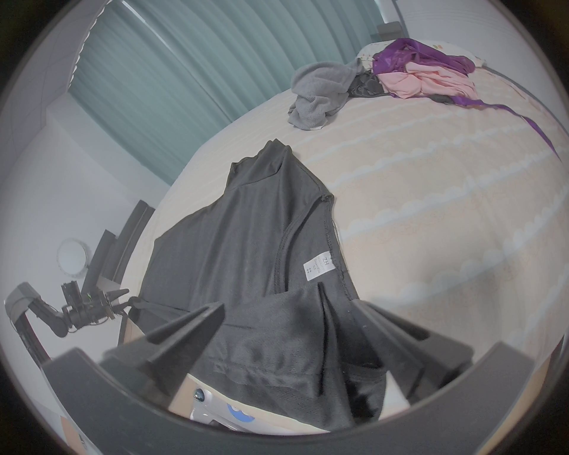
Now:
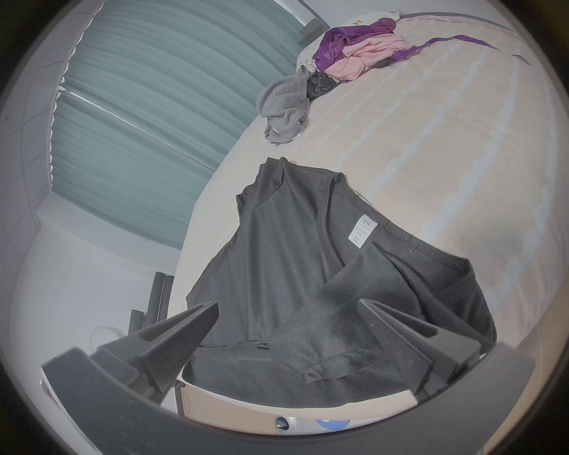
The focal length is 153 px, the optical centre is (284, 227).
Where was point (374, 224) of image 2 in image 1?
[332, 266]
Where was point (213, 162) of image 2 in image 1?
[234, 112]
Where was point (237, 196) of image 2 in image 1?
[233, 164]
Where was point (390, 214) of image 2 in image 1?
[351, 265]
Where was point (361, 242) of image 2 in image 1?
[311, 276]
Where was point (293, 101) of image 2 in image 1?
[330, 90]
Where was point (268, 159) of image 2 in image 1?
[276, 140]
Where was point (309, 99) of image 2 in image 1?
[349, 95]
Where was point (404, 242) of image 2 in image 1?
[347, 301]
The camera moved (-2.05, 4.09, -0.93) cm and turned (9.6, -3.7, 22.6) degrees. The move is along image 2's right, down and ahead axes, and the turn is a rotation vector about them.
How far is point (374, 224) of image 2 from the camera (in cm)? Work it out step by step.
Same point in image 1: (332, 266)
Lens distortion: too large to triangulate
Estimated depth ≈ 14.0 cm
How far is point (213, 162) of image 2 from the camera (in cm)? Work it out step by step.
Same point in image 1: (234, 112)
Lens distortion: too large to triangulate
Estimated depth ≈ 149.0 cm
